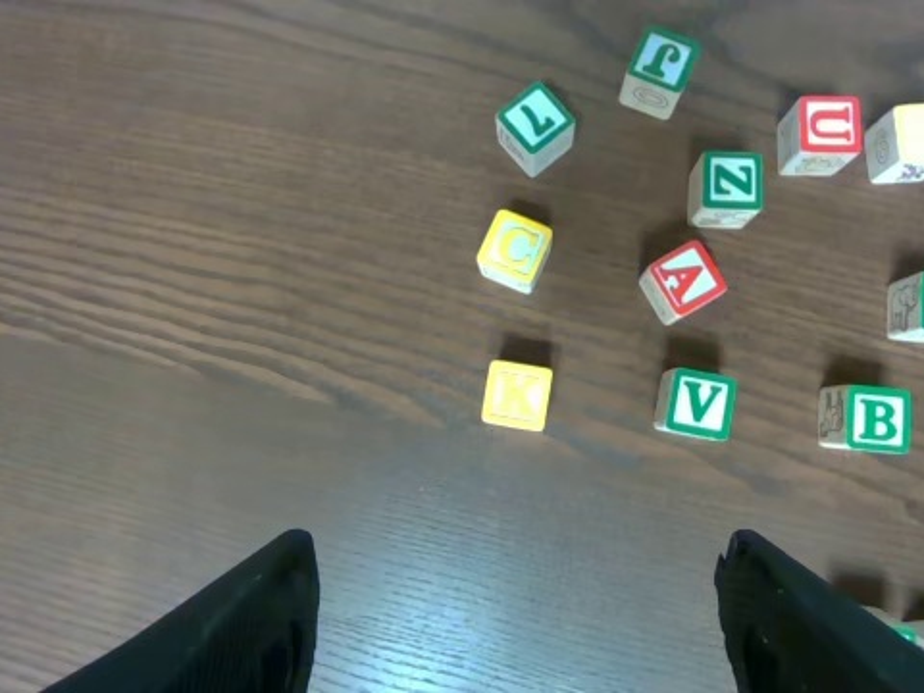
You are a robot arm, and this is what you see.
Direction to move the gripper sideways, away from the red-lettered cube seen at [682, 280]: left.
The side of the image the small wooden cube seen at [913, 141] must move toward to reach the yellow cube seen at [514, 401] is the left.
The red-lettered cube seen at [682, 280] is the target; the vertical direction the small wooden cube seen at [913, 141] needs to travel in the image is down.
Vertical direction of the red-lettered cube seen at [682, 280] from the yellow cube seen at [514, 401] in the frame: up
